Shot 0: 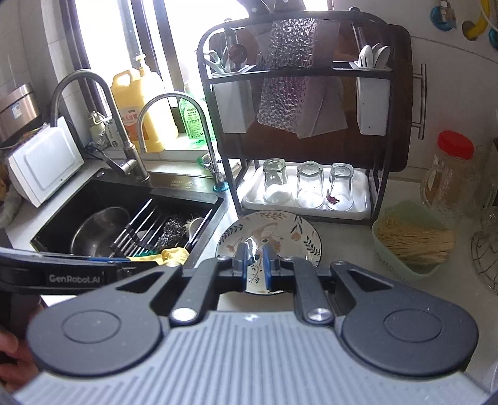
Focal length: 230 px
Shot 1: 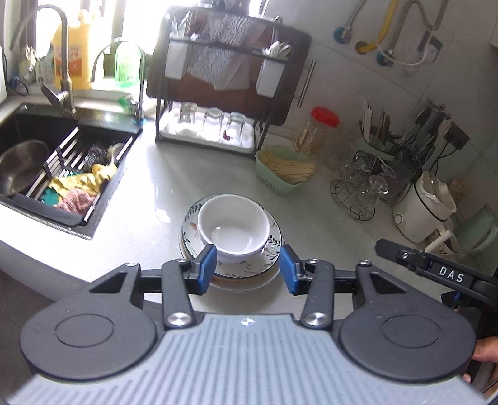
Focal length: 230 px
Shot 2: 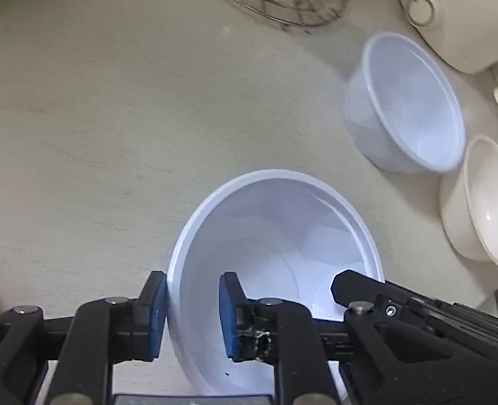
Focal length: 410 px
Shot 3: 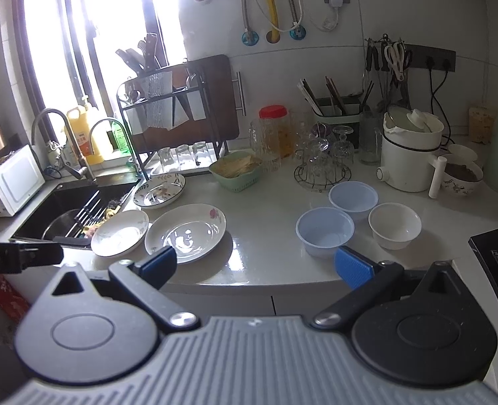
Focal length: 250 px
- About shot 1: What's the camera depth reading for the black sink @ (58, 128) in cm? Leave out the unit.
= 59.9
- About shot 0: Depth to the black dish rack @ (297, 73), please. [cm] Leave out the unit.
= 29.8
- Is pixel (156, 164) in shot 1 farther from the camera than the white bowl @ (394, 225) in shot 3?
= yes
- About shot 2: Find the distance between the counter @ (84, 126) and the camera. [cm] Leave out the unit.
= 22.2
